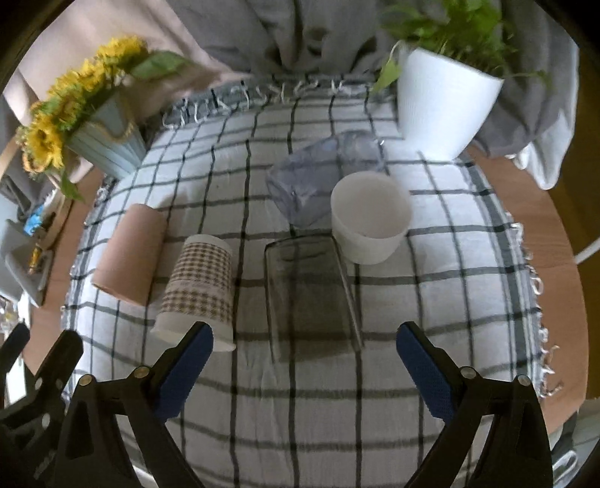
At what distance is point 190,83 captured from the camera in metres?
0.331

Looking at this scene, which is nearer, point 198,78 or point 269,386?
point 269,386

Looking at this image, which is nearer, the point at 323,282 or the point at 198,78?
the point at 323,282

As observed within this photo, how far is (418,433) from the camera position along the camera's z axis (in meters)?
0.145

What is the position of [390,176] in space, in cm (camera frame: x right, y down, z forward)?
(10.9, -10.1, 26.1)

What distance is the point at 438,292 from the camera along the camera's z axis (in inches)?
7.77

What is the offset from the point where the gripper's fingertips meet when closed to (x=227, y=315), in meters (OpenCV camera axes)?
(-0.063, 0.011, 0.048)

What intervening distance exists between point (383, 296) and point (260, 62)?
429 mm

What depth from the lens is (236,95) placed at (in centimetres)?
34.2

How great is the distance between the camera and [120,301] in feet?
0.757

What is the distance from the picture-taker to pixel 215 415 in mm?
171

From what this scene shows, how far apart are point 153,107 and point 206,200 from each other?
0.317 meters

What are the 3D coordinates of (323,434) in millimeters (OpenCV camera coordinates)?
(18, 154, 158)

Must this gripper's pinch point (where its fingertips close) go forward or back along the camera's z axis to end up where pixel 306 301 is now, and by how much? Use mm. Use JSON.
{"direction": "forward", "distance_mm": 81}

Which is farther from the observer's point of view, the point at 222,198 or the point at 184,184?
the point at 184,184

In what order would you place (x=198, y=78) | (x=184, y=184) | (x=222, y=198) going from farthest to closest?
(x=198, y=78) → (x=184, y=184) → (x=222, y=198)

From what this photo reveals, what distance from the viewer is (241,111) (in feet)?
1.178

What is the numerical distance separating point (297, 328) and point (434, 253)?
158 mm

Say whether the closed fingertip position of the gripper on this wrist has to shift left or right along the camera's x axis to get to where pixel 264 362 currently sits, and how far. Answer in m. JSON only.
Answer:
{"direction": "left", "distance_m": 0.036}

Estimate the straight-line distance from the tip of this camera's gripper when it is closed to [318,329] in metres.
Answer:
0.076

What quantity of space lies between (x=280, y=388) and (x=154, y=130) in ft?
1.739

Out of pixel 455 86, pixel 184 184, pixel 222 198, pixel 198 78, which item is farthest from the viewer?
pixel 198 78

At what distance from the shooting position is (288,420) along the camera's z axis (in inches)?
6.56

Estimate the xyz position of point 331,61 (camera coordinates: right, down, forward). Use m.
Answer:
(0.049, -0.336, 0.288)

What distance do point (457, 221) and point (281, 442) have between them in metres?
0.297

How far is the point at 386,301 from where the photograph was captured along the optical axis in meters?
0.202

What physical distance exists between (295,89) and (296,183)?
0.275 m
